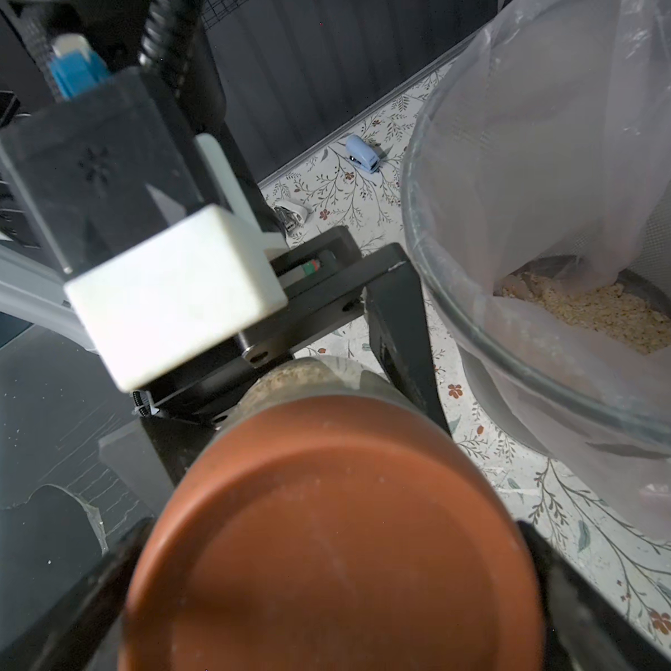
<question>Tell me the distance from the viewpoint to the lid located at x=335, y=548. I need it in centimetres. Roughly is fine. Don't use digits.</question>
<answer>Seven centimetres</answer>
